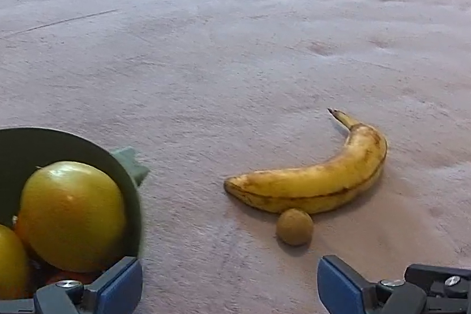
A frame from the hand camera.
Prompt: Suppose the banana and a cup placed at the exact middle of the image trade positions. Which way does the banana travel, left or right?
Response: Left

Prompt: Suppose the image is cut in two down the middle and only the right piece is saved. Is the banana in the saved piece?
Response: Yes

